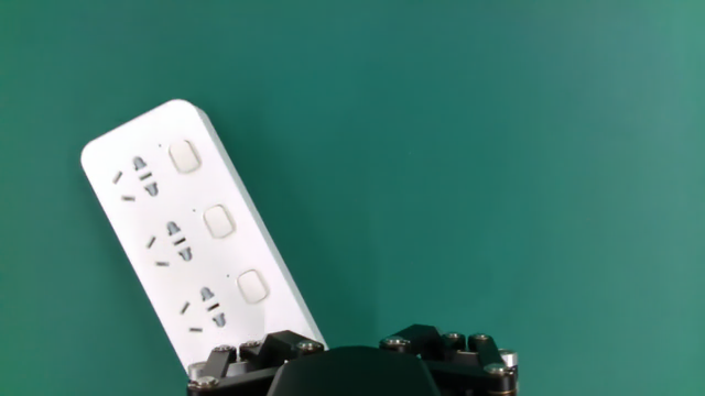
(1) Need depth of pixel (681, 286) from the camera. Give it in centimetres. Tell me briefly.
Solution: Pixel (681, 286) has a depth from the camera of 31.6 centimetres.
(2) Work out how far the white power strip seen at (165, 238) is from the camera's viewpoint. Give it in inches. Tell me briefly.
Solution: The distance from the camera to the white power strip seen at (165, 238) is 11.3 inches.
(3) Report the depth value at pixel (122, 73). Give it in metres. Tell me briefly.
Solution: In camera coordinates, pixel (122, 73) has a depth of 0.317 metres.
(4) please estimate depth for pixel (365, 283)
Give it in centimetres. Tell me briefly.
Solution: The camera sees pixel (365, 283) at a depth of 31.4 centimetres.
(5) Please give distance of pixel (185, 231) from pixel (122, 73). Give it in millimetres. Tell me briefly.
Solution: Measured point to point, pixel (185, 231) and pixel (122, 73) are 115 millimetres apart.
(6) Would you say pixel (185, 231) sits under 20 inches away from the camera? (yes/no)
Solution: yes
